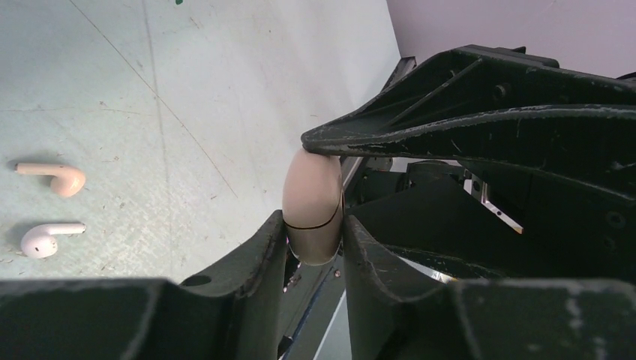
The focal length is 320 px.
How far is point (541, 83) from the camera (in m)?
0.10
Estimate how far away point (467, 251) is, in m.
0.13
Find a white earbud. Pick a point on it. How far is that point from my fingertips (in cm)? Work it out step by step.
Where the fingertips would meet: pixel (314, 219), depth ≈ 14.9 cm
White earbud: pixel (38, 244), depth ≈ 17.9 cm
Ahead = object depth - fingertip depth = 17.9 - 14.9 = 3.0 cm
Right of the fingertips ≈ -15.5 cm
Down from the fingertips ≈ 1.8 cm
Straight-line distance = sqrt(ahead^2 + right^2 + down^2) = sqrt(3.0^2 + (-15.5)^2 + 1.8^2) = 15.9 cm
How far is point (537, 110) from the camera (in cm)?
8.8
